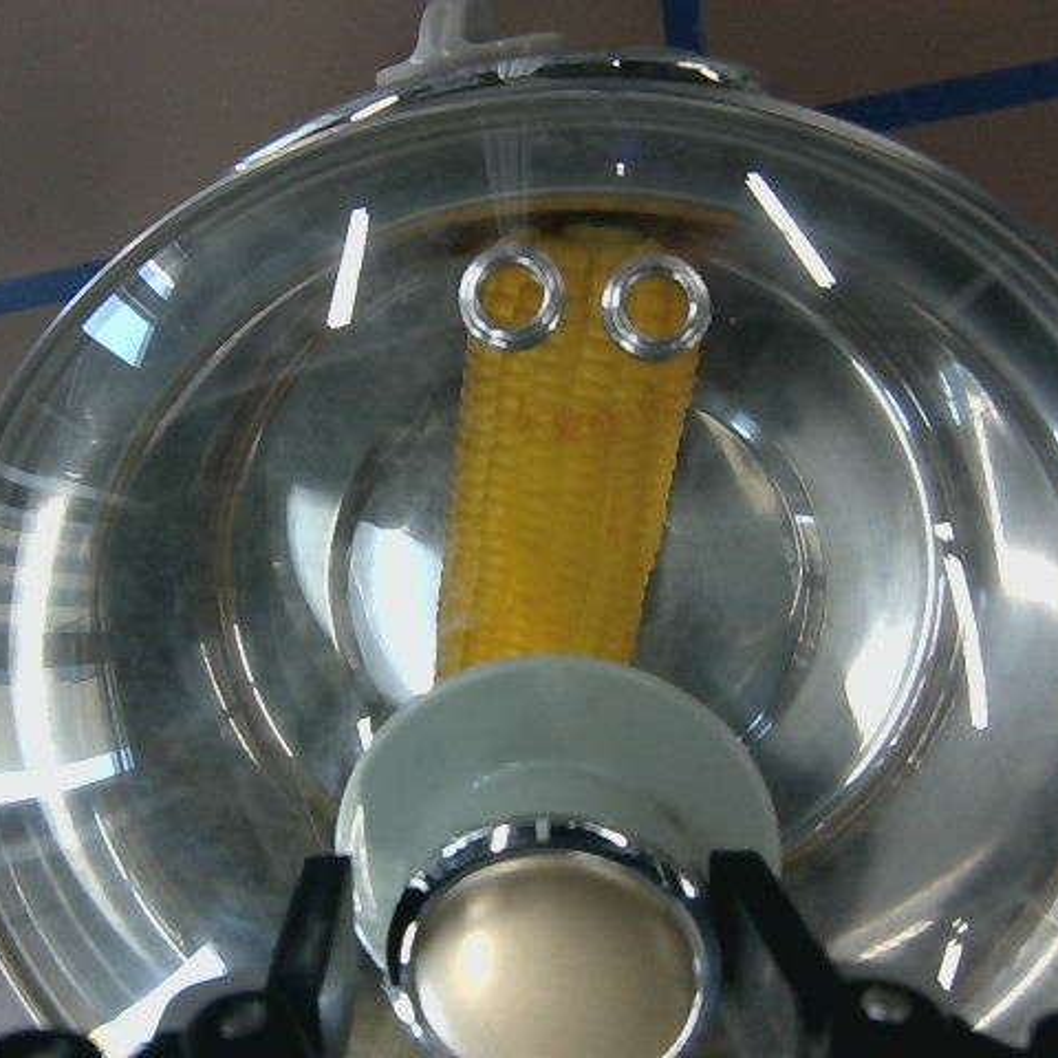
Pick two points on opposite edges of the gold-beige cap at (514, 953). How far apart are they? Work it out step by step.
Actual size ~ 3.8 cm
Edges: (408, 953), (702, 953)
Size in the image = 702 - 408 = 294 px
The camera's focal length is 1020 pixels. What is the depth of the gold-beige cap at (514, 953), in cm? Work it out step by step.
Distance from the camera = focal length * actual size / size in the image = 1020 * 3.8 / 294 = 13.2 cm
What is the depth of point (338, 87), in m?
0.290
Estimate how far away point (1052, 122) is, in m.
0.270
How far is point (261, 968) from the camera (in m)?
0.232
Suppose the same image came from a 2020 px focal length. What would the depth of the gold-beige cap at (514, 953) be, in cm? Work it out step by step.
Distance from the camera = focal length * actual size / size in the image = 2020 * 3.8 / 294 = 26.1 cm
